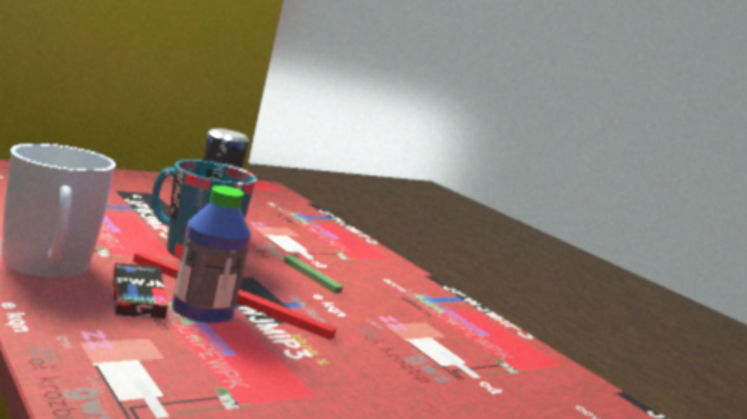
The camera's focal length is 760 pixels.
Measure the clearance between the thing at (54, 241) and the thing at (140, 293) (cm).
2 centimeters
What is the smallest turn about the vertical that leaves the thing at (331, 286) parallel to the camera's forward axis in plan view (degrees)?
47°
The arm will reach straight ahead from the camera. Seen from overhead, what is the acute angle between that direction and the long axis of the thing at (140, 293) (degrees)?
23°
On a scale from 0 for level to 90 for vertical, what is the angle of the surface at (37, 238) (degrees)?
85°
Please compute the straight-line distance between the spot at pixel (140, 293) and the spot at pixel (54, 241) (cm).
9 centimeters
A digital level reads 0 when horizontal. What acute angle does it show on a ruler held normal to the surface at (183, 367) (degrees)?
90°
